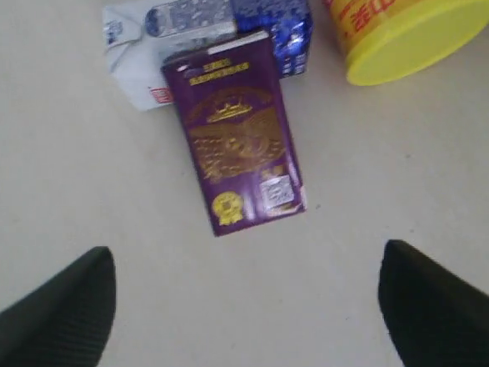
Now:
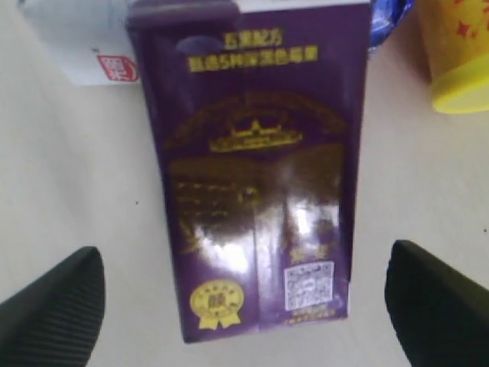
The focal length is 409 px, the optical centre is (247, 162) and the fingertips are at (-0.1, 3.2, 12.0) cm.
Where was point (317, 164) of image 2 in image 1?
[264, 120]
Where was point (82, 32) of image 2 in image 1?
[141, 79]
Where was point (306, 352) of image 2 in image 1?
[289, 238]
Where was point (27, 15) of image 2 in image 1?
[112, 75]
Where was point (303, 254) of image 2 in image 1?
[270, 172]
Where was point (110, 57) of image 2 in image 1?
[157, 89]
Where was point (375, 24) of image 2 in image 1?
[295, 42]
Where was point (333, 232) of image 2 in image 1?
[283, 157]
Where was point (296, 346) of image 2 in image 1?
[282, 235]
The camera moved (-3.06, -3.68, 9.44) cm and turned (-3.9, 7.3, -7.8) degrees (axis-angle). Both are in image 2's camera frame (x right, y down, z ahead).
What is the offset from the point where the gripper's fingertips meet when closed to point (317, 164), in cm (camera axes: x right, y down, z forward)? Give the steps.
Same point in image 1: (264, 120)
Lens distortion: small
With the camera's turn undone = (264, 120) rotated by (3.9, -7.3, 7.8) degrees = (219, 91)
Shift in x = 219 - 317 = -98 px
Pixels from centre = 219 - 247 = -28 px
Depth = (focal length * move right - pixels from centre * move ahead) / shift = (409 * (-3.06) - (-28) * 9.44) / (-98) = (-1251.54 - (-264.32)) / (-98) = -987.22 / (-98) = 10.1 cm
Right of the camera = (x - centre x) * depth / focal length = (317 - 247) * 10.1 / 409 = 1.7 cm
Down from the camera = (y - centre y) * depth / focal length = (164 - 162) * 10.1 / 409 = 0.0 cm
From the fingertips = (right, down, depth) - fingertips = (1.7, 0.0, 10.1) - (-0.1, 3.2, 12.0) = (1.8, -3.2, -1.9) cm
Would closing now pinch that exact spot? no
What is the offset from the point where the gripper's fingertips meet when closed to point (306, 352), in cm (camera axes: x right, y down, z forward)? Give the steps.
Same point in image 1: (289, 238)
Lens distortion: small
With the camera's turn undone = (289, 238) rotated by (3.9, -7.3, 7.8) degrees = (228, 211)
Shift in y = 211 - 352 = -141 px
Pixels from centre = 211 - 162 = 49 px
Depth = (focal length * move down - pixels from centre * move ahead) / shift = (409 * (-3.68) - 49 * 9.44) / (-141) = (-1505.12 - 462.56) / (-141) = -1967.68 / (-141) = 14.0 cm
Right of the camera = (x - centre x) * depth / focal length = (306 - 247) * 14.0 / 409 = 2.0 cm
Down from the camera = (y - centre y) * depth / focal length = (352 - 162) * 14.0 / 409 = 6.5 cm
From the fingertips = (right, down, depth) - fingertips = (2.0, 6.5, 14.0) - (-0.1, 3.2, 12.0) = (2.1, 3.3, 2.0) cm
Would closing now pinch that exact spot? no
